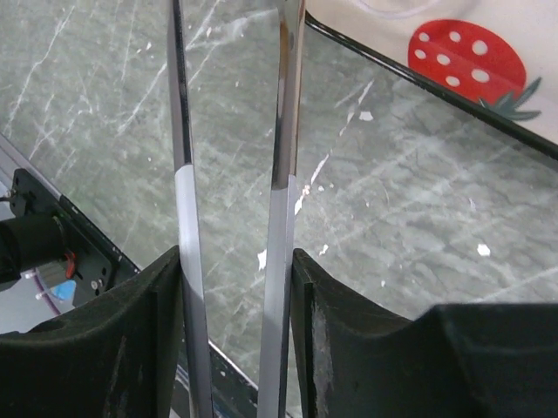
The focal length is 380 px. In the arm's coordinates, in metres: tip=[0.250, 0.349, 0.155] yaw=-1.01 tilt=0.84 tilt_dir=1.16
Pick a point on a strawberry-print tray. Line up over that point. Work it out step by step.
Strawberry-print tray: pixel (513, 57)
Spot straight below the gripper: (354, 197)
Offset right in the image ≈ 0.085 m
Offset up in the image ≈ 0.087 m
Image right, in the arm's axes = (cos(yaw), sin(yaw)) = (cos(-1.01), sin(-1.01)) = (0.532, -0.847)
Image up, in the arm's axes = (-sin(yaw), cos(yaw)) = (0.847, 0.532)
Move = offset right × image right + offset up × image up = 0.085 × (0.532, -0.847) + 0.087 × (0.847, 0.532) = (0.119, -0.026) m
Goal = tip + move = (0.250, 0.349) + (0.119, -0.026) = (0.369, 0.323) m
Length of the move = √(0.119² + (-0.026)²) = 0.122 m
Lined up before the move (within 0.02 m)? 0.122 ≥ 0.02, so no
